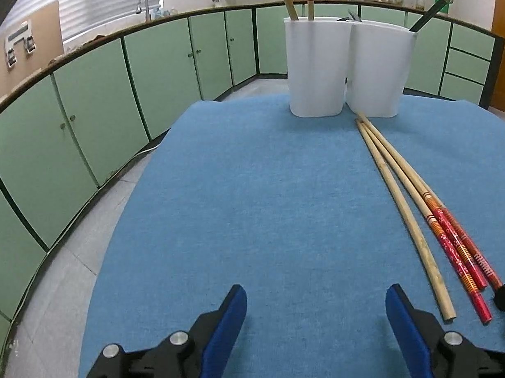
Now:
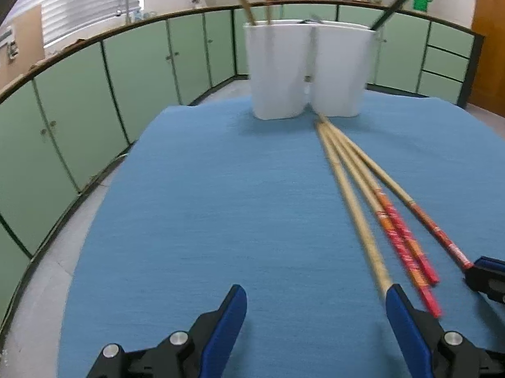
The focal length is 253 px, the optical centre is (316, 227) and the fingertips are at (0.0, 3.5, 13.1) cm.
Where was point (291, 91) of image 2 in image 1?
[331, 89]
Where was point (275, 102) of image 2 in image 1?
[315, 100]
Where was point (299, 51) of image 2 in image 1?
[340, 49]
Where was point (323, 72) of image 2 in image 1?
[364, 71]
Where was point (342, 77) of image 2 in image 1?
[383, 77]
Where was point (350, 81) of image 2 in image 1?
[391, 81]
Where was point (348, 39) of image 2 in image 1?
[389, 38]
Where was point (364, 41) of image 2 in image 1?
[406, 42]
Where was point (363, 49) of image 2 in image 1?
[405, 50]
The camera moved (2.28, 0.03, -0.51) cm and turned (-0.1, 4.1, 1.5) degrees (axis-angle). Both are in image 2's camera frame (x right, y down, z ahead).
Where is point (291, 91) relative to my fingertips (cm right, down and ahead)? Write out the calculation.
In image 1: (331, 89)
Lens distortion: too large to triangulate
Depth by eye ≈ 26.3 cm
Right of the camera ≈ -2.9 cm
Down from the camera ≈ -15.8 cm
From the fingertips = (right, down, depth) - fingertips = (-2.9, -15.8, 26.3) - (0.0, 3.5, 13.1) = (-2.9, -19.3, 13.2) cm
Between the fingers? no
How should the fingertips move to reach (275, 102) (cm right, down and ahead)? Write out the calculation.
In image 1: (315, 100)
Lens distortion: too large to triangulate
Depth by eye ≈ 26.9 cm
Right of the camera ≈ -4.8 cm
Down from the camera ≈ -14.6 cm
From the fingertips = (right, down, depth) - fingertips = (-4.8, -14.6, 26.9) - (0.0, 3.5, 13.1) = (-4.8, -18.1, 13.8) cm
Between the fingers? no
